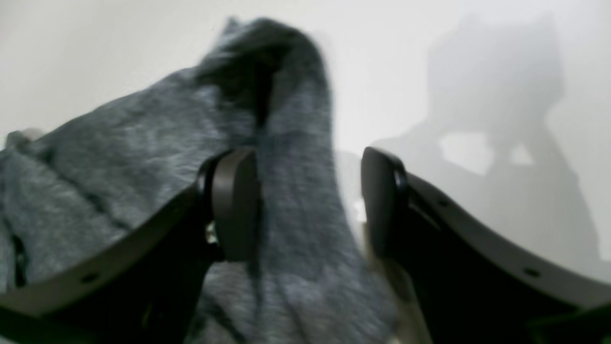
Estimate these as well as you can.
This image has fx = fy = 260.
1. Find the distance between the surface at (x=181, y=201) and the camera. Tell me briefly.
The surface at (x=181, y=201) has a depth from the camera of 8.0 cm.
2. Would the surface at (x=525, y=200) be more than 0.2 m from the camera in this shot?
no
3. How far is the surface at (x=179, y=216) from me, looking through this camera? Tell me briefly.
The z-distance from the camera to the surface at (x=179, y=216) is 7.3 cm.
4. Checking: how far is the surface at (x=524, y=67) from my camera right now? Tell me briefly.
The surface at (x=524, y=67) appears at a camera distance of 8.8 cm.
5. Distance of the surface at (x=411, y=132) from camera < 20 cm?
yes
